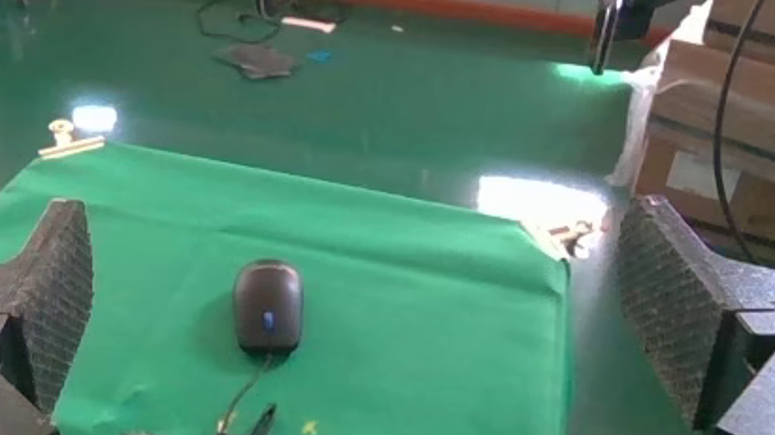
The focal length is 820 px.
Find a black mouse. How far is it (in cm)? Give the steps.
Location: (268, 307)
Endpoints: (267, 260), (267, 356)
Size in the image = 356 - 260 = 96 px
Real size ≈ 8.2 cm
Depth = focal length · real size / size in the image = 820 · 8.2 / 96 = 70.0 cm
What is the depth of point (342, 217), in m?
0.853
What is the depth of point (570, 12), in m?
3.112
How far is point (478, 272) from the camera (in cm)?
78.9
